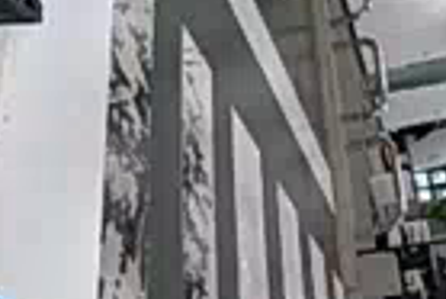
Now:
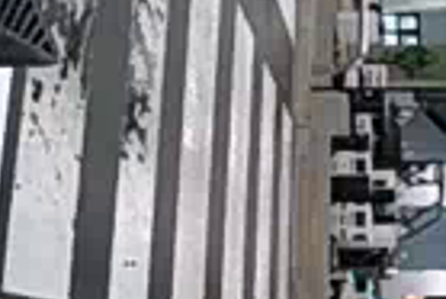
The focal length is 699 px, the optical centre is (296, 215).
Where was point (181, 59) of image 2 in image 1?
[231, 241]
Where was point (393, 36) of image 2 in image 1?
[426, 192]
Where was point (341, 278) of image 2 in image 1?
out of view
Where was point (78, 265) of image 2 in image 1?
out of view
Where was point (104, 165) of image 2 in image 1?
out of view
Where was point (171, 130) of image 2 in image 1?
out of view
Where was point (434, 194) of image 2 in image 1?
out of view
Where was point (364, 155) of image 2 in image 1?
out of view
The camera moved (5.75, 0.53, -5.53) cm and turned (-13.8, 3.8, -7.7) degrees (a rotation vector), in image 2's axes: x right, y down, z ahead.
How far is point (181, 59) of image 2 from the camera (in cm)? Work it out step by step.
Same point in image 1: (231, 241)
Lens distortion: small
Without the rotation = (231, 241) rotated by (13.8, -3.8, 7.7) degrees = (190, 58)
Parallax in x = 190 - 181 = 9 px, too small to triangulate
Depth ≈ 355.1 cm
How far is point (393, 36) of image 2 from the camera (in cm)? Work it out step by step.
Same point in image 1: (426, 192)
Lens distortion: small
Without the rotation = (426, 192) rotated by (13.8, -3.8, 7.7) degrees = (396, 36)
Parallax in x = 396 - 393 = 3 px, too small to triangulate
Depth ≈ 1134.9 cm
